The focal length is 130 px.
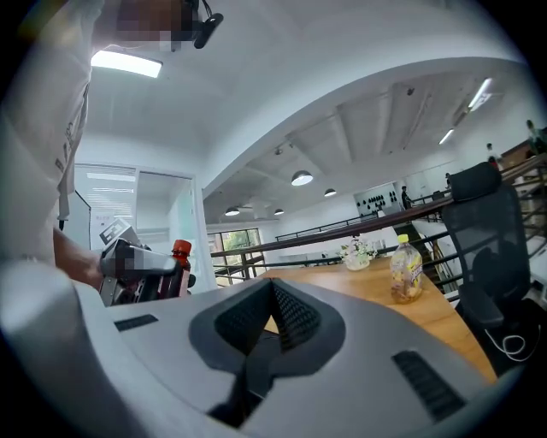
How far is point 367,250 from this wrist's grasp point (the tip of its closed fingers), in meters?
0.672

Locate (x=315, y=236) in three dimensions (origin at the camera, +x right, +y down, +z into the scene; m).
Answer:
(0.343, 0.172, 1.060)

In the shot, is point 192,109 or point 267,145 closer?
point 267,145

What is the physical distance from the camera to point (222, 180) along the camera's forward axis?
2052mm

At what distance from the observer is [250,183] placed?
5303 mm

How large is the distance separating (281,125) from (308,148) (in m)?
3.289

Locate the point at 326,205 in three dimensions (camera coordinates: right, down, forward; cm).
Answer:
(264.8, -55.6, 646.0)

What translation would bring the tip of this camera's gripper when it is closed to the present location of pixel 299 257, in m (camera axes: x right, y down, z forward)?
(1.271, 2.078, 6.395)

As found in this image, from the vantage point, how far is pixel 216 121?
206.4cm

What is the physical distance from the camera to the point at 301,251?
6460 millimetres

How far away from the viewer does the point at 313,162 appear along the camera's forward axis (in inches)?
191.16

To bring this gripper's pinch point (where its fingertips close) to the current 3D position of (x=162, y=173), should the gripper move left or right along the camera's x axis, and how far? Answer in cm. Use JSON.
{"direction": "left", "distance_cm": 178.1}

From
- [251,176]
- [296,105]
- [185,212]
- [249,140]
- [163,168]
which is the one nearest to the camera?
[296,105]

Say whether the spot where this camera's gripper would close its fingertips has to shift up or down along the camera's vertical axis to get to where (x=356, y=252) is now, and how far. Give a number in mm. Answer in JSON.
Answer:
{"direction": "down", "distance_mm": 134}

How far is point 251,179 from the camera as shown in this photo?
197.63 inches

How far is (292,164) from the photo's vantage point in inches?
185.07

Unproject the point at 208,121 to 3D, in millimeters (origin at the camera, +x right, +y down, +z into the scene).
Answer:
(-1386, -1972, 2158)

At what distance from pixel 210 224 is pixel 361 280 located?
17.199ft

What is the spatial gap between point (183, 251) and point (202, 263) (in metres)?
2.003

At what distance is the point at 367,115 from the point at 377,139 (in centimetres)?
148.5

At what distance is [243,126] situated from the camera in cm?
160.3

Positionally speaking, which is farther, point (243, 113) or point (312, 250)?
point (312, 250)

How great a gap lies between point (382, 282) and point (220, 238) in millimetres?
6157

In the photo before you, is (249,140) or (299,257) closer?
(249,140)

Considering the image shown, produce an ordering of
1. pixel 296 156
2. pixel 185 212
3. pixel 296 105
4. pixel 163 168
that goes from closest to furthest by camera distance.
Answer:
pixel 296 105
pixel 163 168
pixel 185 212
pixel 296 156

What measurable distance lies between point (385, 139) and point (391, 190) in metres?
2.700

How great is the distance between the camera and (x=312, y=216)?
6.835 meters
